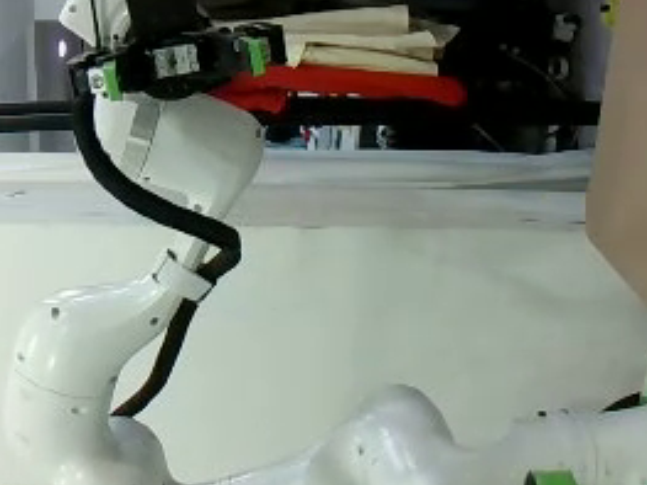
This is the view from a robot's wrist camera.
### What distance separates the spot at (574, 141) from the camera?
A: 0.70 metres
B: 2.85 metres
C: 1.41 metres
B

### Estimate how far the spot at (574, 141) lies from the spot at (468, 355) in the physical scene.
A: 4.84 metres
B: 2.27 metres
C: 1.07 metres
C

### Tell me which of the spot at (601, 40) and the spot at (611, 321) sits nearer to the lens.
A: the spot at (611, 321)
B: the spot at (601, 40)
A

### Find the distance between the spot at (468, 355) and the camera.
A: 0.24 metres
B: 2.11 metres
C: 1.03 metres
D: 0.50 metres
B

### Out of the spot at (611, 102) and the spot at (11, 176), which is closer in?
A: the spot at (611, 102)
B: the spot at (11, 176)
A

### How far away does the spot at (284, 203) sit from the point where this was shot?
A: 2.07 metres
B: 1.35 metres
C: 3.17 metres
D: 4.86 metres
A

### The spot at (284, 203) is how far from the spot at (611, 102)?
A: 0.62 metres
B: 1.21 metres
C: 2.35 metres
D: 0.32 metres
B

